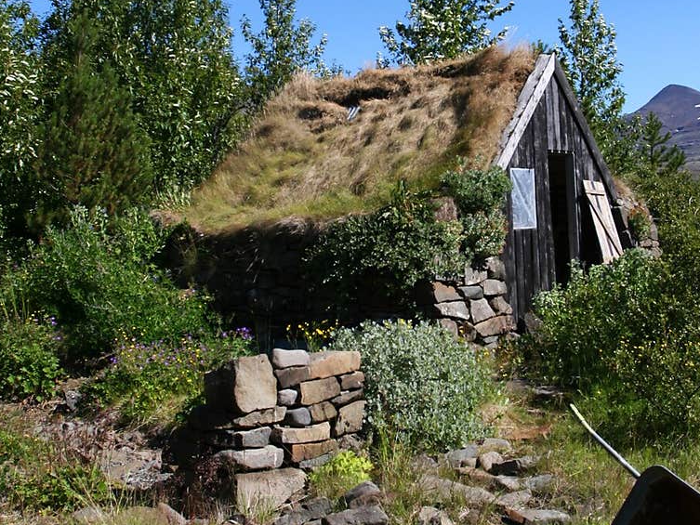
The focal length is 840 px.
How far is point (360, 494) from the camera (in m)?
6.12
